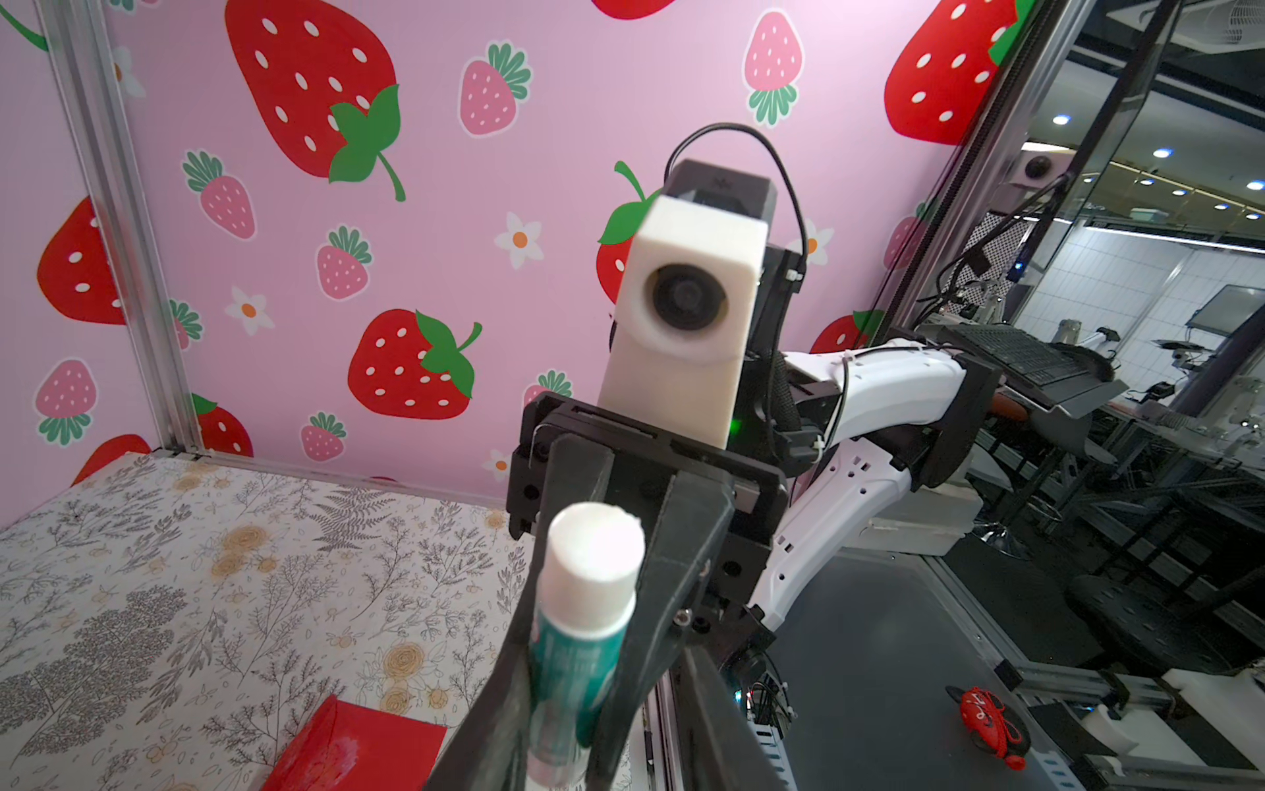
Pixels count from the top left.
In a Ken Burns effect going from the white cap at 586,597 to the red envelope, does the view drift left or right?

left

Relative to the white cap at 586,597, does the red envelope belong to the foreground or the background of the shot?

the background

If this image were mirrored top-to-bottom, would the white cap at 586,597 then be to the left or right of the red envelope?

right

